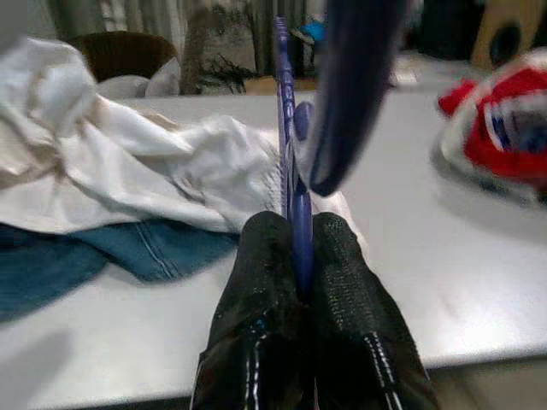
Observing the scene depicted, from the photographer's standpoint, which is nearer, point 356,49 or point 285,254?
point 356,49

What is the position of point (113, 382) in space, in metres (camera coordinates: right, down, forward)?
(-0.094, 0.105, 0.197)

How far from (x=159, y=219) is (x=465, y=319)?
255 millimetres

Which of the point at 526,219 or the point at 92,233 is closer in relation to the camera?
the point at 92,233

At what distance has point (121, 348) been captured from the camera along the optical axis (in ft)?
0.704

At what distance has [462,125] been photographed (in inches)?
15.39

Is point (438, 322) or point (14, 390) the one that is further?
point (438, 322)

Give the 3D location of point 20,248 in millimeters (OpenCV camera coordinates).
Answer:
(-201, 37, 268)

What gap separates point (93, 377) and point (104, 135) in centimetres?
19.7

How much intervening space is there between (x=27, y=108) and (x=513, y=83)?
50.7cm

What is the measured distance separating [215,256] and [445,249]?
19.5 centimetres

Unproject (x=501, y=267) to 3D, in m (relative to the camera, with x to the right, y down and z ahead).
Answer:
(0.182, 0.053, 0.273)

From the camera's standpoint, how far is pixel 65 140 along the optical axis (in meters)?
0.302

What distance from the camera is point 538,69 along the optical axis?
0.403 metres

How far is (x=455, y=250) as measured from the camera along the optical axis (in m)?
0.291

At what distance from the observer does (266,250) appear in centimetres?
7.1

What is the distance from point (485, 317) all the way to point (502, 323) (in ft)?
0.034

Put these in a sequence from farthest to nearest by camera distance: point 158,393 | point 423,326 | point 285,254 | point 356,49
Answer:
point 423,326 > point 158,393 > point 285,254 > point 356,49

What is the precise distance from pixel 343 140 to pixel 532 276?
0.937ft

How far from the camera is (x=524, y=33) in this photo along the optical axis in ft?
2.773

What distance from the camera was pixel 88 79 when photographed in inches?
12.44

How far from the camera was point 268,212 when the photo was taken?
3.31 inches

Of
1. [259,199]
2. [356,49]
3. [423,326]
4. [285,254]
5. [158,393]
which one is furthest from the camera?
[259,199]
